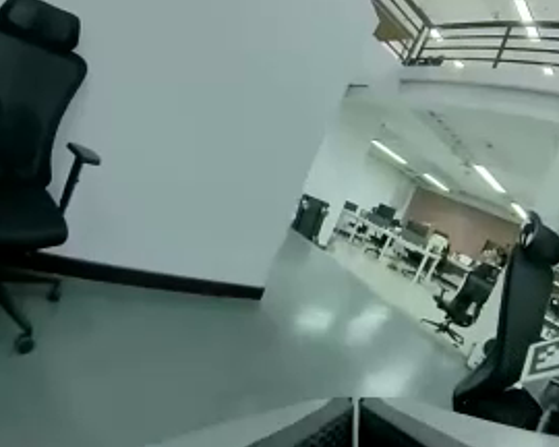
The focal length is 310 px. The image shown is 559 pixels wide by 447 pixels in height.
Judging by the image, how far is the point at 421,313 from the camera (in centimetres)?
354.7

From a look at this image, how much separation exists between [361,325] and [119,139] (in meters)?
2.16

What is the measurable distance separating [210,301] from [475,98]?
319.2cm

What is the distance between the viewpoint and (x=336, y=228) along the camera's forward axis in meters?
5.52

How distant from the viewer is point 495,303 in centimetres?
220.2

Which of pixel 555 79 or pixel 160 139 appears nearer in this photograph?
pixel 160 139

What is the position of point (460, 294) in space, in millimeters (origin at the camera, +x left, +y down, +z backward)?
(-2093, 831, -3177)

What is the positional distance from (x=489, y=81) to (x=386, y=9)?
5.225 feet

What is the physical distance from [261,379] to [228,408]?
10.81 inches

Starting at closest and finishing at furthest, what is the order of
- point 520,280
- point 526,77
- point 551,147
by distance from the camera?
point 520,280 < point 526,77 < point 551,147

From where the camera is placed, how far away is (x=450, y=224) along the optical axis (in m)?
5.09

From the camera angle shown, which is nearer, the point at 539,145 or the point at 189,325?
the point at 189,325

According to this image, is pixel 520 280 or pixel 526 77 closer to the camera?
pixel 520 280

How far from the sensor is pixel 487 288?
294.8cm

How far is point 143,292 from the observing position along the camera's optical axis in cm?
170.6

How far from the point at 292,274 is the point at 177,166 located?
183.4cm

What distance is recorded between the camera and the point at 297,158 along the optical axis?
1919 millimetres

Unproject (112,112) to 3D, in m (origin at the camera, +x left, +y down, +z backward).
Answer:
(0.772, -0.505, -1.382)

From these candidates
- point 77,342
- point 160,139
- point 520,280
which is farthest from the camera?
point 160,139

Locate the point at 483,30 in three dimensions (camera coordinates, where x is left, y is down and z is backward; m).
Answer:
(-2.475, -2.592, -3.154)

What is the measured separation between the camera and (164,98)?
1463mm

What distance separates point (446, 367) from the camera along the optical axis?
2.17 metres

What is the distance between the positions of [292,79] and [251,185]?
2.113 feet
